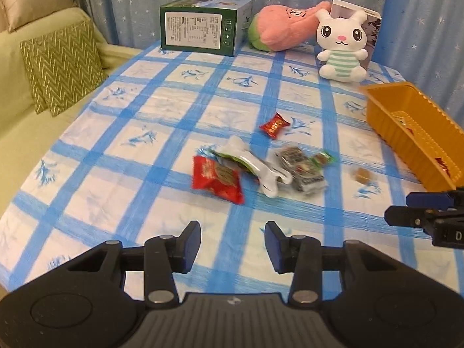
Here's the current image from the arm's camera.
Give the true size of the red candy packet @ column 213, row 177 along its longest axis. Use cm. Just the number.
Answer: 6.2
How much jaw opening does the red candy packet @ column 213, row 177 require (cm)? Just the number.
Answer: 3.5
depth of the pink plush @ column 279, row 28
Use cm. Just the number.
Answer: 54.6
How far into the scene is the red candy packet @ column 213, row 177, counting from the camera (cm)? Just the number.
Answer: 27.8
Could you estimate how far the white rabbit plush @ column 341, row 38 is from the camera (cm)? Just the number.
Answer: 47.1
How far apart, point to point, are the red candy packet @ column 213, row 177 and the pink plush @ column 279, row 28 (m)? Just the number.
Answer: 0.471
